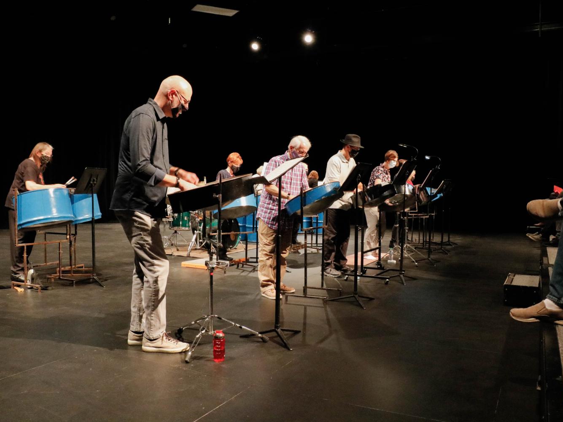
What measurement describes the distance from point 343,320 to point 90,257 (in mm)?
3829

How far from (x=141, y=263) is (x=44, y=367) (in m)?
0.67

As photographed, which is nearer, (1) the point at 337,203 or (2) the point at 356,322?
(2) the point at 356,322

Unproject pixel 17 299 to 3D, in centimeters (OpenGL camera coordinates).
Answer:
(-204, -69, -377)

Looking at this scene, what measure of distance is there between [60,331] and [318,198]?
1.83m

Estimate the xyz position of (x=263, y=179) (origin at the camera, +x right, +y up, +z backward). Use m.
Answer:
(-0.10, 0.17, -2.63)

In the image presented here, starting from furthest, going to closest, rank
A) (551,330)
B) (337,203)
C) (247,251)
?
(247,251) → (337,203) → (551,330)

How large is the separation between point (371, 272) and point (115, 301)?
258cm

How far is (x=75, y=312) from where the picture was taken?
11.2 feet

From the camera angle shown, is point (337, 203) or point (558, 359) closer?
point (558, 359)

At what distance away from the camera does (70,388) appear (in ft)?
6.93

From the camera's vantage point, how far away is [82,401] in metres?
1.99

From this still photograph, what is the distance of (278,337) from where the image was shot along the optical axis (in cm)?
287

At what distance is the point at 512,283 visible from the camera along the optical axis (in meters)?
3.81

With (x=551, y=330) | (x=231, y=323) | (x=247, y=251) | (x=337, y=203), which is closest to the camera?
(x=551, y=330)

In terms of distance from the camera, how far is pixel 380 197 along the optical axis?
4.29 m

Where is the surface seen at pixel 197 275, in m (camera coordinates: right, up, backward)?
(-0.84, -0.65, -4.89)

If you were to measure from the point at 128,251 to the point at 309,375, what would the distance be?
4.82 m

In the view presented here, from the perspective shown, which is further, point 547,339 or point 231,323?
point 231,323

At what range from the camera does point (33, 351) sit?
2593mm

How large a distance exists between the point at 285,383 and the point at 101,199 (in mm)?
9930

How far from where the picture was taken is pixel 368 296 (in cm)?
398

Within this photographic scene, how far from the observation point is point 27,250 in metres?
4.60
